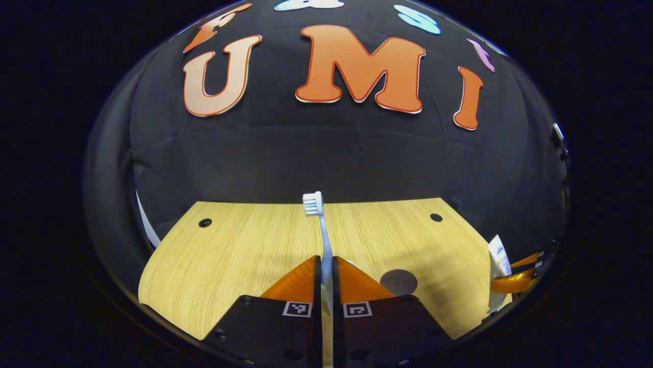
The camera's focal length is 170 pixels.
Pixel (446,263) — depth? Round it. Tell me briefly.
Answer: Measured from the camera, pixel (446,263) is 32 centimeters away.
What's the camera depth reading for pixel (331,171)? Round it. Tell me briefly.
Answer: Measured from the camera, pixel (331,171) is 54 centimeters away.
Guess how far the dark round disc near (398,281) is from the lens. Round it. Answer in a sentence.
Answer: From the viewpoint of this photo, the dark round disc near (398,281) is 30 centimeters away.
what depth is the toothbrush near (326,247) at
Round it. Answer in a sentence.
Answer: The distance between the camera and the toothbrush near (326,247) comes out to 15 centimeters.
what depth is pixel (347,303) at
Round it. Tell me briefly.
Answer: The depth of pixel (347,303) is 7 centimeters.
